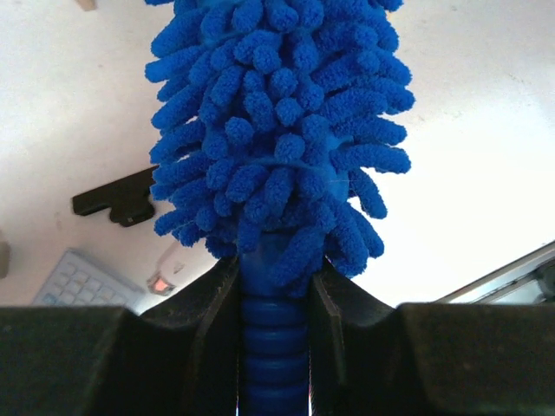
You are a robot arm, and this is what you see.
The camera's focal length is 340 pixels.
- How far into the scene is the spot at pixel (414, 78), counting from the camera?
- Roughly 33.3 cm.
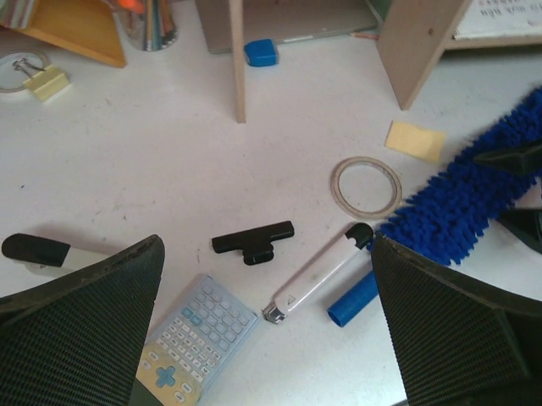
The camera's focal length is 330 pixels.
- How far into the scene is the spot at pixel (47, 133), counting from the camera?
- Roughly 46.8 cm.
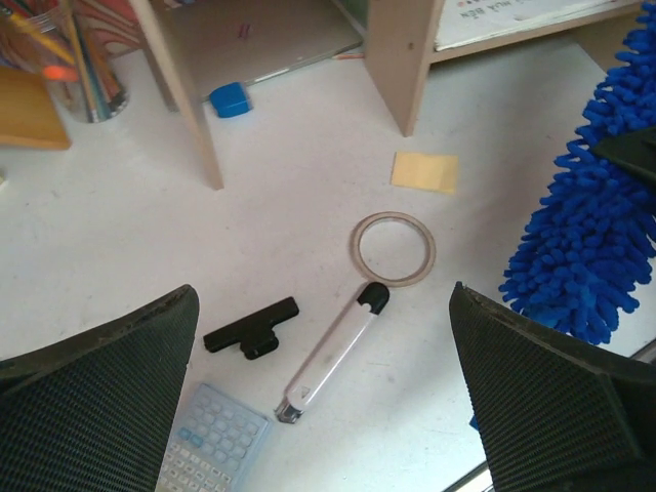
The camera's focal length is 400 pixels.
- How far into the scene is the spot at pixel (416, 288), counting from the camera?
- Roughly 43.4 cm.
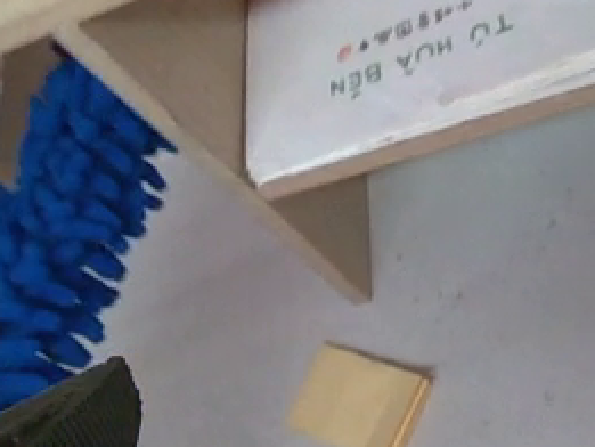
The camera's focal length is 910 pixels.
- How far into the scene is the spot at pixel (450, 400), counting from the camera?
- Roughly 45.2 cm.
